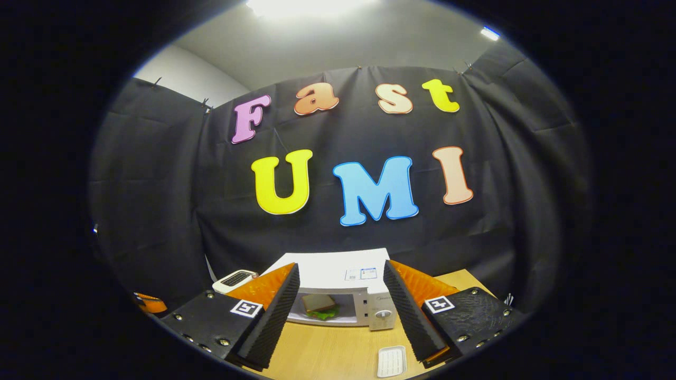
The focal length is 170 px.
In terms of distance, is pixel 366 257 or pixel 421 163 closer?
pixel 366 257

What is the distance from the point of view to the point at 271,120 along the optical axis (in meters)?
0.742

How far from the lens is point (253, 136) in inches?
29.44

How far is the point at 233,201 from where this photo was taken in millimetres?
744

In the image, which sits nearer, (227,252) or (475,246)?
(475,246)

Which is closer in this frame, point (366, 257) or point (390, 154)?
point (366, 257)

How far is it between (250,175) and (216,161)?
27.5 cm

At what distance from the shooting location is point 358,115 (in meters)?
0.716

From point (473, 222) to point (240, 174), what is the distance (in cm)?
119.1

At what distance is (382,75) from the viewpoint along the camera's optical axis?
70.4 centimetres

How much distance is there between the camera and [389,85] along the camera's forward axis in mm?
694

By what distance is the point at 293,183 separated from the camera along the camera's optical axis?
0.720 meters

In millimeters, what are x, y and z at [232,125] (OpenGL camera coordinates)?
(-622, 454, -763)

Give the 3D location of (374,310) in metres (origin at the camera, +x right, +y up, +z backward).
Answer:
(0.092, -0.342, -0.331)

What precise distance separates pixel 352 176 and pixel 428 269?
619mm

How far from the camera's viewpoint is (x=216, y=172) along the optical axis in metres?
0.748

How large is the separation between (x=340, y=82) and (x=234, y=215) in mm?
969

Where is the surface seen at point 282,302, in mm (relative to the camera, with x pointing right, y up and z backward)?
(-38, -83, -86)

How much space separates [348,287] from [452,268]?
1.991 ft

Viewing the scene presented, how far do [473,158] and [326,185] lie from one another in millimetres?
740

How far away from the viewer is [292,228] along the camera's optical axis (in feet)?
2.392
